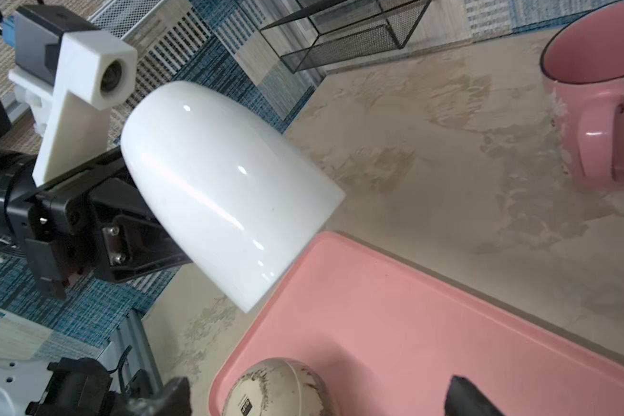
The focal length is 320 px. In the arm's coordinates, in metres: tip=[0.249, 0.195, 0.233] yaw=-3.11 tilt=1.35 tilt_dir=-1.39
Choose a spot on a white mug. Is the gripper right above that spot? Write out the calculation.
White mug: pixel (222, 190)
Where the gripper would land: below the image
Error right in the image ≈ -0.026 m
Error up in the image ≈ 0.076 m
Image right, in the arm's axes = (cos(yaw), sin(yaw)) = (cos(-3.11), sin(-3.11)) = (-1.000, -0.032)
Image up, in the arm's axes = (-sin(yaw), cos(yaw)) = (0.032, -1.000)
Move = error right × image right + error up × image up = -0.026 × (-1.000, -0.032) + 0.076 × (0.032, -1.000) = (0.028, -0.075) m
New position = tip + move = (0.249, 0.195) + (0.028, -0.075) = (0.277, 0.120) m
Length of the move = √(0.028² + (-0.075)²) = 0.080 m
Lined up (within 0.02 m)? 0.080 ≥ 0.02, so no
